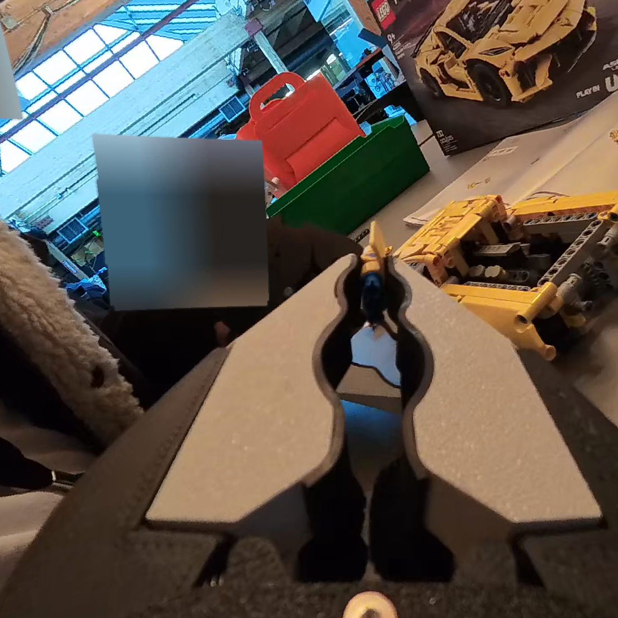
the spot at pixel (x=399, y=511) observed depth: 22.5 centimetres.
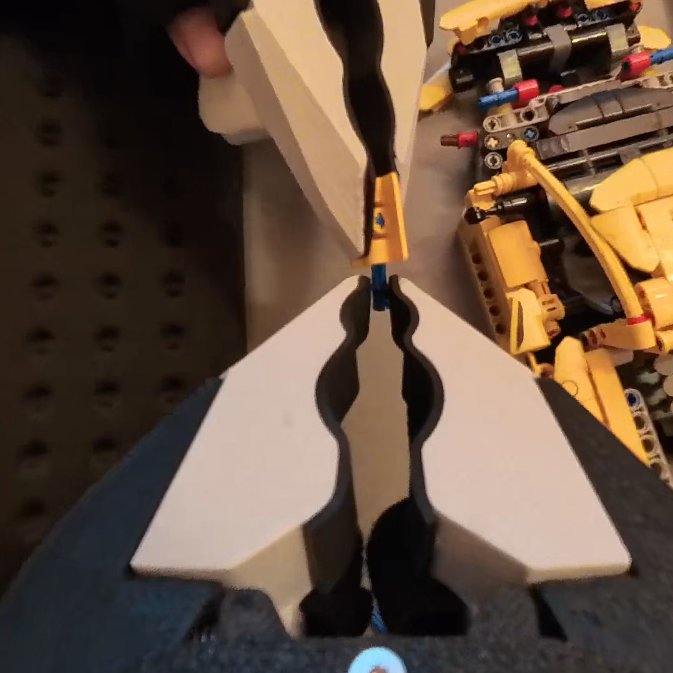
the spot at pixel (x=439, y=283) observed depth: 22.1 centimetres.
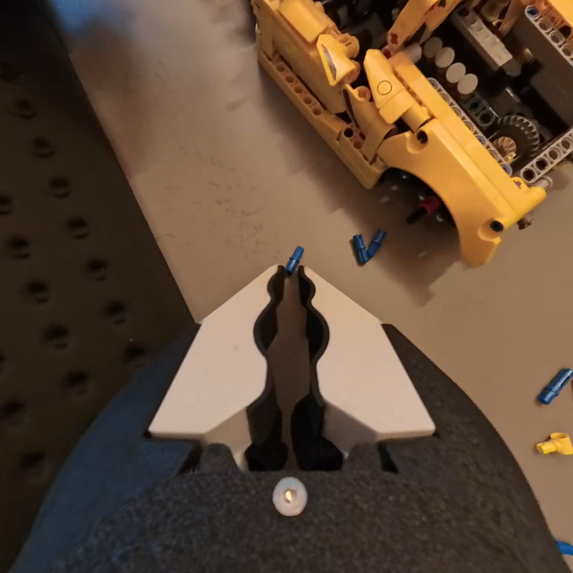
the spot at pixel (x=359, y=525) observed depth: 4.4 centimetres.
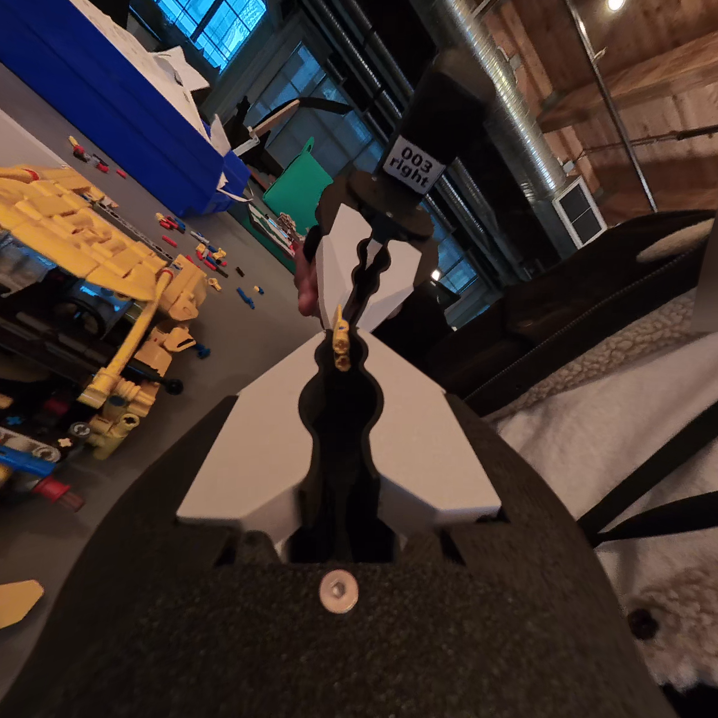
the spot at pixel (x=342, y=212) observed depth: 21.0 centimetres.
